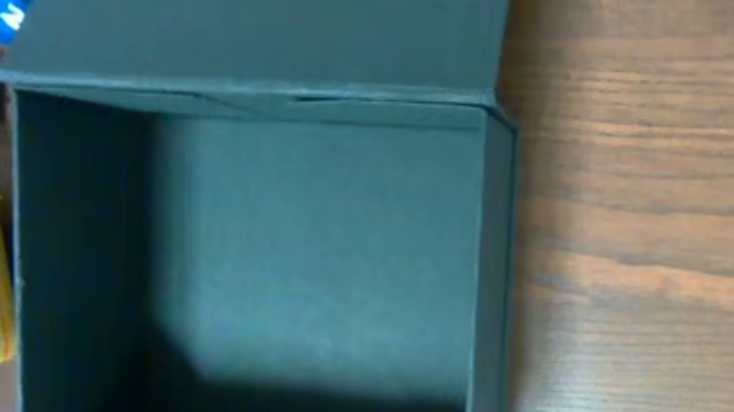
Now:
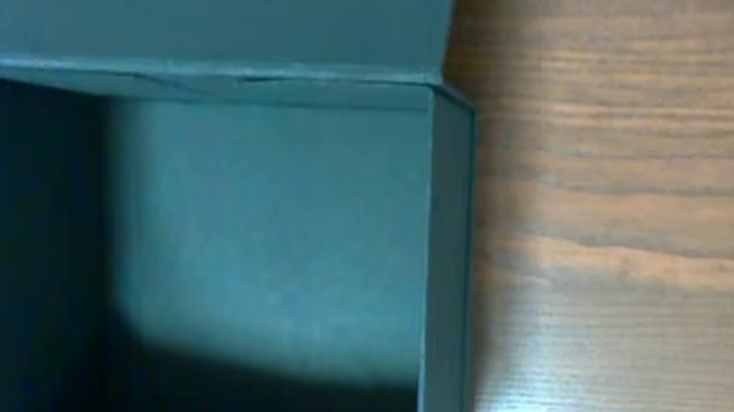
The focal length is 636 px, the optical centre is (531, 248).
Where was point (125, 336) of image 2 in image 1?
[165, 350]
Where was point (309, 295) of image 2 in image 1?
[348, 311]
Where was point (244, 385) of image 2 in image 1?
[282, 400]
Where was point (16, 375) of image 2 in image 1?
[62, 388]
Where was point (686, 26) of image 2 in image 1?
[727, 47]
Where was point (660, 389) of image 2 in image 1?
[699, 408]
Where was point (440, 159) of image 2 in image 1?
[490, 177]
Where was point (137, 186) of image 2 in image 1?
[180, 201]
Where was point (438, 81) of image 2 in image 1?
[491, 101]
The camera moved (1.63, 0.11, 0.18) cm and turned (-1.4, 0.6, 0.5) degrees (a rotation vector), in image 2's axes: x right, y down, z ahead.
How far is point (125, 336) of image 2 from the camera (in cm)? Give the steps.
Same point in image 1: (165, 350)
Lens distortion: small
With the camera's turn undone = (165, 350) rotated by (1.4, -0.6, -0.5) degrees = (158, 338)
Shift in x = 158 - 125 = 33 px
Pixels from centre = 158 - 531 = -373 px
Depth = (focal length × move right - pixels from centre × move ahead) / shift = (636 × 1.63 - (-373) × 0.18) / 33 = (1036.68 - (-67.14)) / 33 = 1103.82 / 33 = 33.4 cm
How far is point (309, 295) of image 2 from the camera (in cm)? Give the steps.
Same point in image 1: (348, 311)
Lens distortion: small
With the camera's turn undone = (348, 311) rotated by (1.4, -0.6, -0.5) degrees = (342, 297)
Shift in x = 342 - 309 = 33 px
Pixels from centre = 342 - 531 = -189 px
Depth = (focal length × move right - pixels from centre × move ahead) / shift = (636 × 1.63 - (-189) × 0.18) / 33 = (1036.68 - (-34.02)) / 33 = 1070.7 / 33 = 32.4 cm
